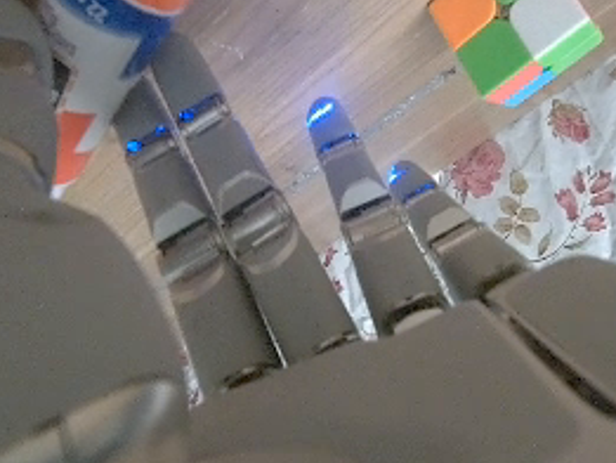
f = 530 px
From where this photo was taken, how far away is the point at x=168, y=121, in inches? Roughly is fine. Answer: 5in.
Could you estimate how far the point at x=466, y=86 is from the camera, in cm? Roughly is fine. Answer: 37cm.
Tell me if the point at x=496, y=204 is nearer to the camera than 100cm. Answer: Yep.
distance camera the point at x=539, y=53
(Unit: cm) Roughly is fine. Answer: 21cm.
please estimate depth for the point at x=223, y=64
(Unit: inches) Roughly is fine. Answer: 8in.
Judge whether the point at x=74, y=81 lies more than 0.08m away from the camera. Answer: Yep.
